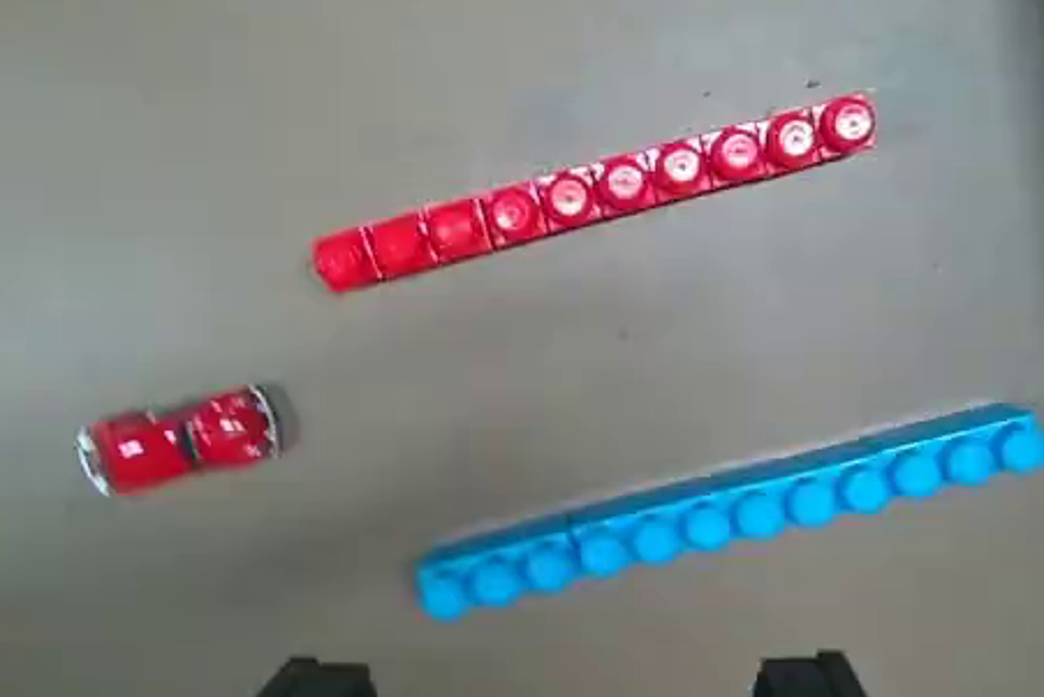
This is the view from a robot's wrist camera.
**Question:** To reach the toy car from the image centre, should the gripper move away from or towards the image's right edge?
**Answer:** away from

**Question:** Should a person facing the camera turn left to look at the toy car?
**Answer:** no

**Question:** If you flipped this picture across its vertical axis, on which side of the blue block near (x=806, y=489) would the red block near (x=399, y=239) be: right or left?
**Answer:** right

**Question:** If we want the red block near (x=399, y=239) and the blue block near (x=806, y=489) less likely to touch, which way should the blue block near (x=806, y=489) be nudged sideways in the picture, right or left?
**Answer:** right

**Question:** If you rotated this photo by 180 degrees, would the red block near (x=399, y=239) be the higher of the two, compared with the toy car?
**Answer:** no

